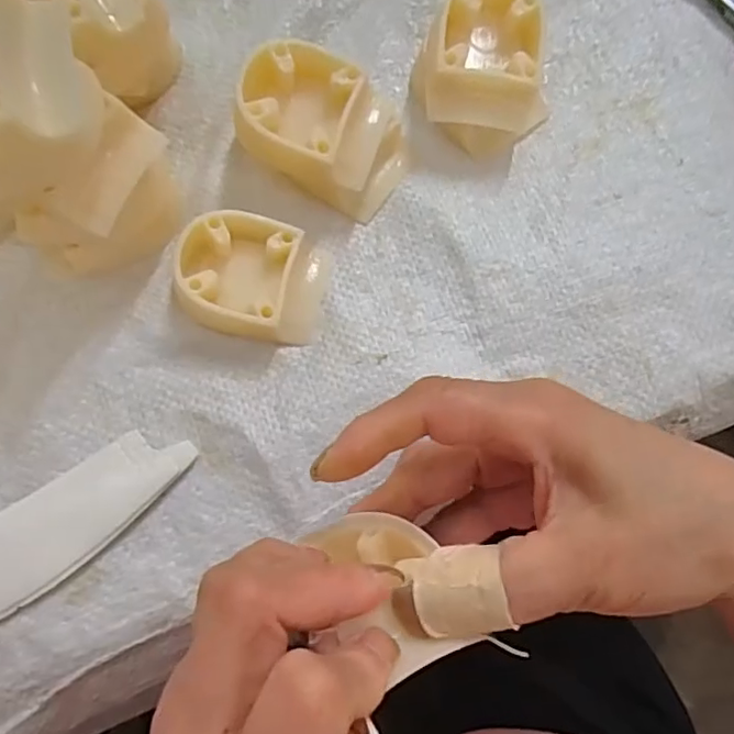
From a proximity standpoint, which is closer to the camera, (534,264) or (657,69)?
(534,264)

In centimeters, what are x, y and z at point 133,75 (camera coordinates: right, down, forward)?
(-9.6, -12.1, 25.8)

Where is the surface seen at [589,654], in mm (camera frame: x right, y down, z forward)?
(119, 154, 335)

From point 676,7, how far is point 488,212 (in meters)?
0.149

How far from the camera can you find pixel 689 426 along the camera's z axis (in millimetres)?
275

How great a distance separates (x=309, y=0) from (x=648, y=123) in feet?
0.570

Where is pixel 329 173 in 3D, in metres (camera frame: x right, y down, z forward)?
(-0.015, -0.079, 0.255)

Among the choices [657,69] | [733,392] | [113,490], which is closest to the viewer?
[113,490]

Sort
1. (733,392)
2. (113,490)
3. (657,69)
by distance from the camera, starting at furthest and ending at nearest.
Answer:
(657,69)
(733,392)
(113,490)

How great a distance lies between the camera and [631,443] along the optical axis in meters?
0.174

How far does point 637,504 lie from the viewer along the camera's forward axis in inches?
6.53

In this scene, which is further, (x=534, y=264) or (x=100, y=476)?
(x=534, y=264)

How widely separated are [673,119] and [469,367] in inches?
6.25

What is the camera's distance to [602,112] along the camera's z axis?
297mm

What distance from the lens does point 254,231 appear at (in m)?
0.263

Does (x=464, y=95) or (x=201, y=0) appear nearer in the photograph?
(x=464, y=95)

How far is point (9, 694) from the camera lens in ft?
0.769

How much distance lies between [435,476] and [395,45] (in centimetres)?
21.6

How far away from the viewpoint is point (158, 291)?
26.8 cm

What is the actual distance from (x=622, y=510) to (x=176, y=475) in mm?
165

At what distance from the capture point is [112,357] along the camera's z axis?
0.264m

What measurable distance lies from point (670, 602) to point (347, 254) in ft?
0.599

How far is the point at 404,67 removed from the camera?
0.301m
